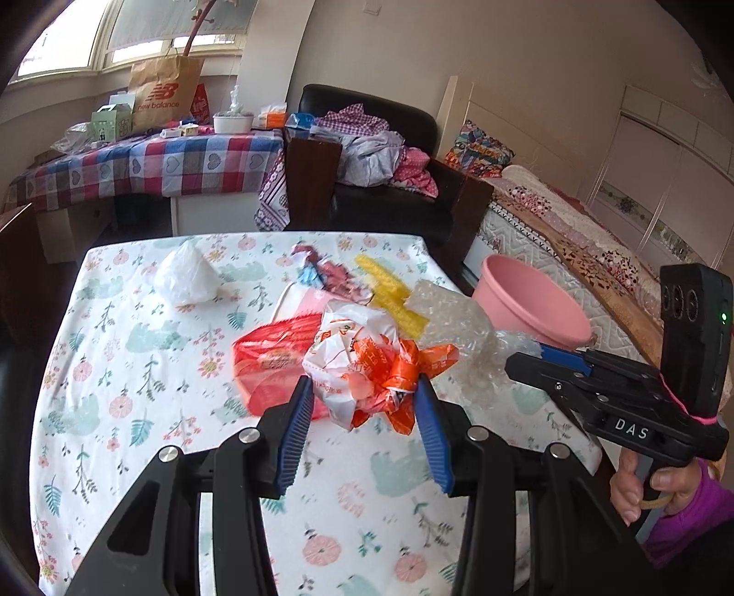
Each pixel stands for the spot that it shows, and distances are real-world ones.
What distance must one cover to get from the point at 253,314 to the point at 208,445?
141 millimetres

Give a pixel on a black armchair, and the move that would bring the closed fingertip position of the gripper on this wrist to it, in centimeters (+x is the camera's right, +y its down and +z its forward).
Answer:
(390, 201), offset (10.1, -46.7, 92.2)

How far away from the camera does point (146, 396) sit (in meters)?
0.166

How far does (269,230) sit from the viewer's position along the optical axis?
949 millimetres

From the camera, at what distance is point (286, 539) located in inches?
4.94

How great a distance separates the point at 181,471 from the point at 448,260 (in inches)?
55.02

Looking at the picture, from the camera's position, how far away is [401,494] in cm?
16.8

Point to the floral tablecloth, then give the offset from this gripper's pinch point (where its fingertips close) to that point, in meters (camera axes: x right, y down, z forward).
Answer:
[137,412], offset (-0.173, 0.042, 0.022)

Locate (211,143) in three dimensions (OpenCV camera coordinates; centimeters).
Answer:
(-50.0, -55.0, 70.1)

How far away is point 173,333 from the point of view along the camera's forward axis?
21.9cm

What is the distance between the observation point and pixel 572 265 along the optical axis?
823mm

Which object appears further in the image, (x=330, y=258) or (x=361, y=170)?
(x=361, y=170)

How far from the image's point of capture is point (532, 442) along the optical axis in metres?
0.221

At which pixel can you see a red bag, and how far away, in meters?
(271, 361), 0.170 meters

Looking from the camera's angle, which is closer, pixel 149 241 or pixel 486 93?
pixel 149 241

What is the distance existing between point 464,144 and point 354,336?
1.767m

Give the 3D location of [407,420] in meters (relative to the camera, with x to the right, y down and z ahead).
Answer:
(0.020, 0.051, 0.125)

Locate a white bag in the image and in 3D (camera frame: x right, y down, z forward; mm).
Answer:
(185, 277), at (-167, -32, 223)

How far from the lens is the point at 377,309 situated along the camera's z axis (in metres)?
0.133

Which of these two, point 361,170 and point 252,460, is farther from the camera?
point 361,170

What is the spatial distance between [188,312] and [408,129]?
5.063 ft

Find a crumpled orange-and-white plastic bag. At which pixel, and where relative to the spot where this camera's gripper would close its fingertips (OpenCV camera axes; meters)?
[358, 358], offset (-0.003, -0.015, -0.014)
